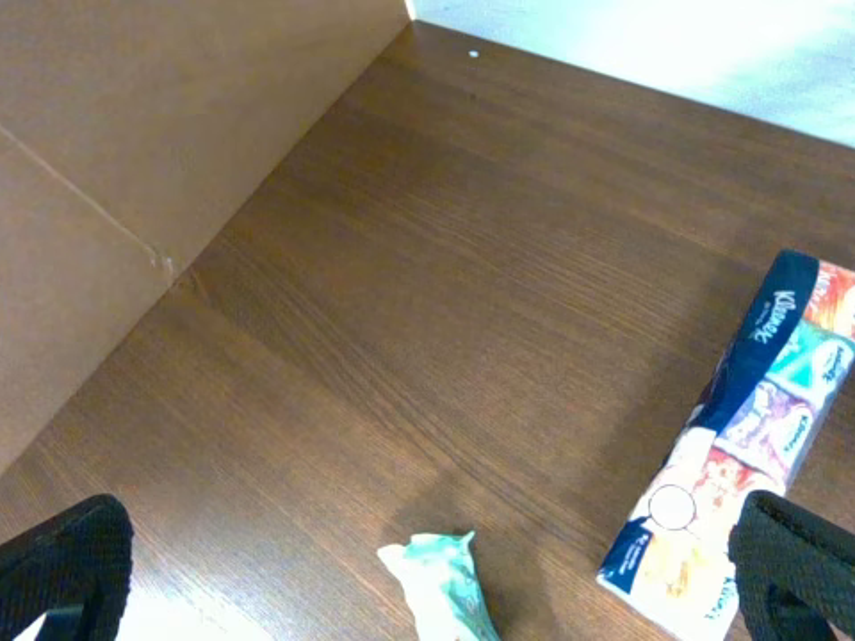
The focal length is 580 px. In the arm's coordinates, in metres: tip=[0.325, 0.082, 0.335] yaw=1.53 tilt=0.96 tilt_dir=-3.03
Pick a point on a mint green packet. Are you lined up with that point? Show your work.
Mint green packet: pixel (430, 563)
Going straight down, the gripper lands at: (558, 601)
Gap right in the picture ≈ -0.078 m
Gap up in the picture ≈ 0.022 m
Picture right, in the arm's axes = (cos(yaw), sin(yaw)) = (cos(1.53), sin(1.53)) = (0.041, 0.999)
Picture up, in the arm's axes = (-sin(yaw), cos(yaw)) = (-0.999, 0.041)
Move = gap right * picture right + gap up * picture up = -0.078 * (0.041, 0.999) + 0.022 * (-0.999, 0.041) = (-0.025, -0.077) m
New position = tip + move = (0.325, 0.082) + (-0.025, -0.077) = (0.300, 0.005) m
Length of the move = sqrt((-0.025)^2 + (-0.077)^2) = 0.081 m
Lined up (within 0.02 m)? 0.081 >= 0.02, so no
